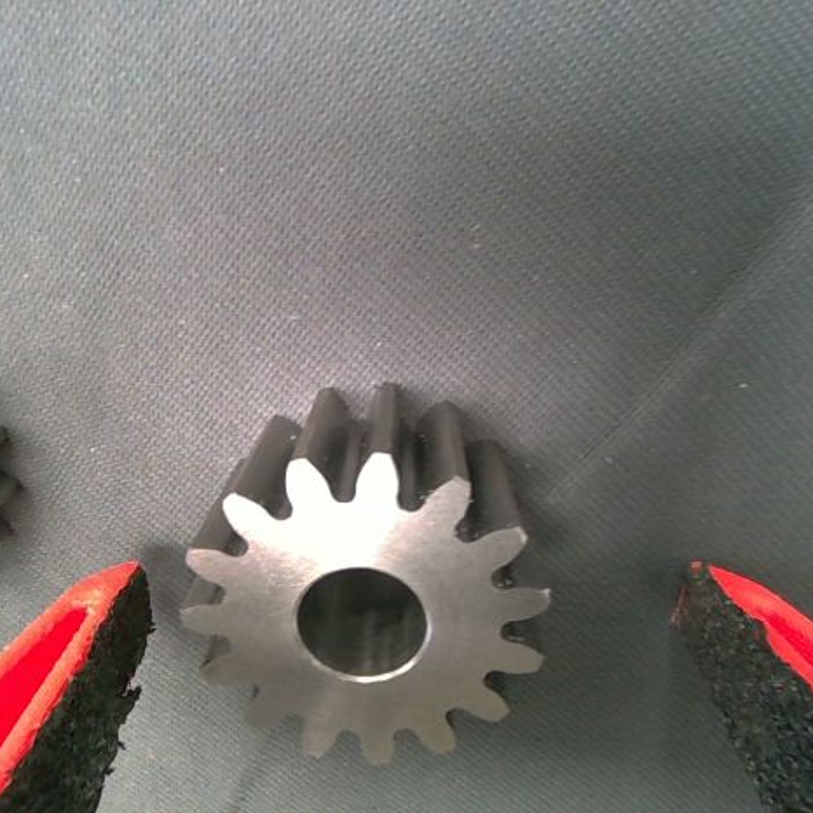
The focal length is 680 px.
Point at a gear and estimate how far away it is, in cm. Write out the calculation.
Location: (314, 567)
Opposite edges: (227, 489), (529, 670)
Apparent span = √((529 − 227)² + (670 − 489)²) = 352 px
Actual span ≈ 4.0 cm
Depth = focal length × actual span / apparent span = 680 × 4.0 / 352 = 7.7 cm
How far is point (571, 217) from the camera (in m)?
0.079
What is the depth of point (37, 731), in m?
0.064
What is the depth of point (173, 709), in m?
0.112
